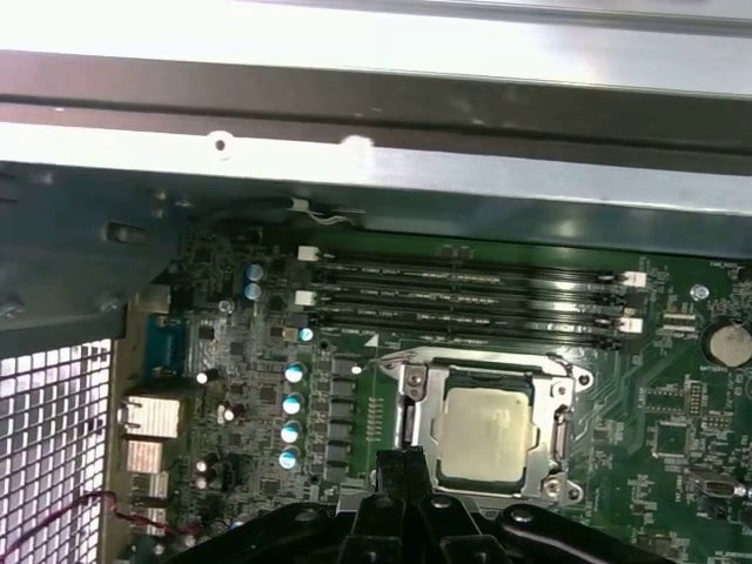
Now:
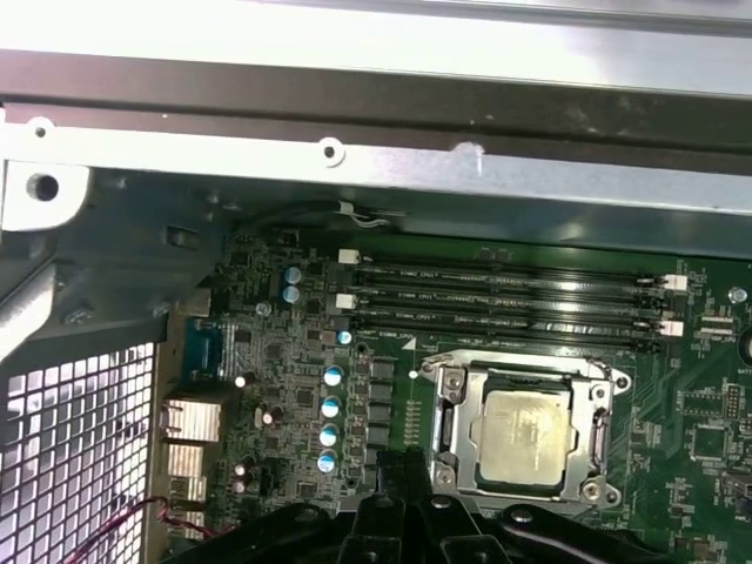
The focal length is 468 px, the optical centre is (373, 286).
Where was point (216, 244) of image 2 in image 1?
[170, 241]
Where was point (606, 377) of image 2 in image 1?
[568, 374]
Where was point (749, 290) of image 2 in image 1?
[710, 287]
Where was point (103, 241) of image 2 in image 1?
[29, 236]
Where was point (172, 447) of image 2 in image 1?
[131, 443]
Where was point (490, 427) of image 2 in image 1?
[451, 424]
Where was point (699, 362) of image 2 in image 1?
[661, 359]
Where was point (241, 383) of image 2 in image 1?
[203, 380]
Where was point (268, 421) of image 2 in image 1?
[230, 417]
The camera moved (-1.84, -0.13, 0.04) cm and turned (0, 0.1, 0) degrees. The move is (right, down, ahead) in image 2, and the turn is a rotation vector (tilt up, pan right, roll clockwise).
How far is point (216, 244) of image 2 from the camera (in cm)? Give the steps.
Same point in image 1: (170, 241)
Lens distortion: small
Without the rotation = (170, 241) rotated by (0, -0.1, 0) degrees = (169, 241)
Disparity in x = 169 − 216 = -47 px
Pixels from centre = 169 − 373 = -204 px
Depth = (focal length × move right − pixels from centre × move ahead) / disparity = (468 × (-1.84) − (-204) × 0.04) / (-47) = (-861.12 − (-8.16)) / (-47) = -852.96 / (-47) = 18.1 cm
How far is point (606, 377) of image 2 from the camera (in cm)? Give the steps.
Same point in image 1: (568, 374)
Lens distortion: small
Without the rotation = (568, 374) rotated by (0, -0.1, 0) degrees = (567, 374)
Disparity in x = 567 − 606 = -39 px
Pixels from centre = 567 − 373 = 194 px
Depth = (focal length × move right − pixels from centre × move ahead) / disparity = (468 × (-1.84) − 194 × 0.04) / (-39) = (-861.12 − 7.76) / (-39) = -868.88 / (-39) = 22.3 cm
